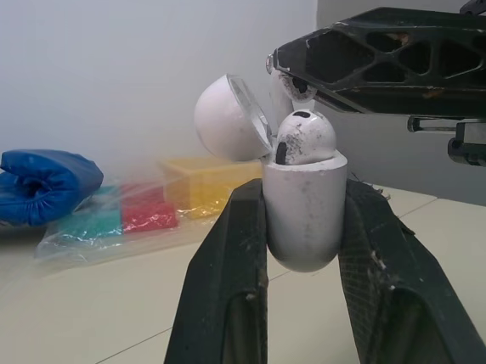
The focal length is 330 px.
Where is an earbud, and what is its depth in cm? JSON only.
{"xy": [307, 137], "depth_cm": 7.4}
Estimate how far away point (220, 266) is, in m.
0.06
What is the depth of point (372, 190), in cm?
8.0
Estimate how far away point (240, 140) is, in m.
0.07
